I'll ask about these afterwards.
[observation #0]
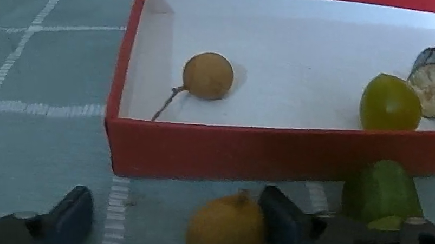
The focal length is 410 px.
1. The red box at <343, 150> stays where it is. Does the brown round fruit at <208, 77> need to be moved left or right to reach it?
Right
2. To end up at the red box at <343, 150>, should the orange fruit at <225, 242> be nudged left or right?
Right
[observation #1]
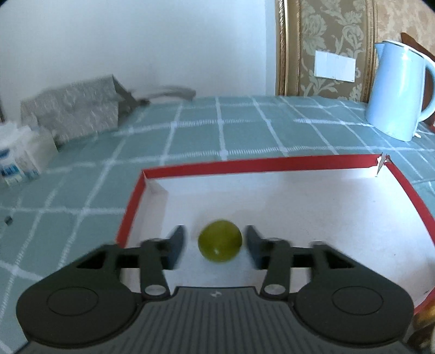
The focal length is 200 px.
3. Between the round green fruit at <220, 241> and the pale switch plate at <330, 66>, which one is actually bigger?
The pale switch plate
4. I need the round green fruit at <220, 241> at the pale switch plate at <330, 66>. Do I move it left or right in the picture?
Right
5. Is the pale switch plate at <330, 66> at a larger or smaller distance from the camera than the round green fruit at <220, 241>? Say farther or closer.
Farther
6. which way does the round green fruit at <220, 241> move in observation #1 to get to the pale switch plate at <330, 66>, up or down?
Up
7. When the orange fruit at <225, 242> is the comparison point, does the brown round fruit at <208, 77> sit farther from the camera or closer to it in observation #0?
Farther
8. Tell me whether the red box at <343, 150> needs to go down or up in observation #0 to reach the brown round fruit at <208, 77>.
Up
